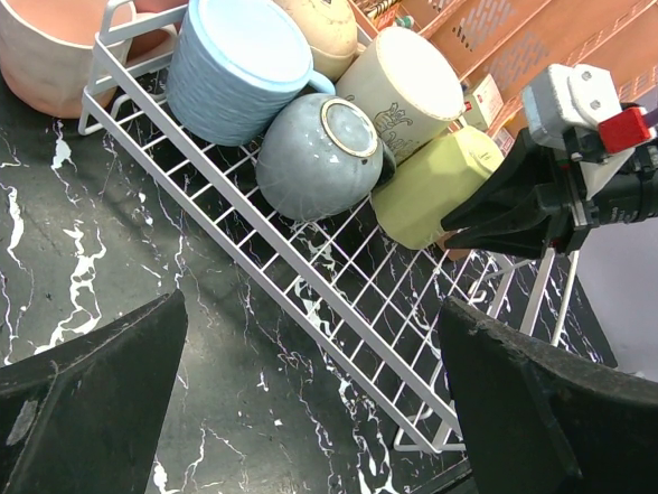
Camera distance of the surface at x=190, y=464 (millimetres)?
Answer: 306
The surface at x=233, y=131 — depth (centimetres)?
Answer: 35.2
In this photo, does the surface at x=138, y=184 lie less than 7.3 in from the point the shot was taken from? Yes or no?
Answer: no
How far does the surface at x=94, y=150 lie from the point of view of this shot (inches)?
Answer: 14.0
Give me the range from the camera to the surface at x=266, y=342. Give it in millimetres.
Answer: 376
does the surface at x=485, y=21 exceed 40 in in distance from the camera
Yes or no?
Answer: no
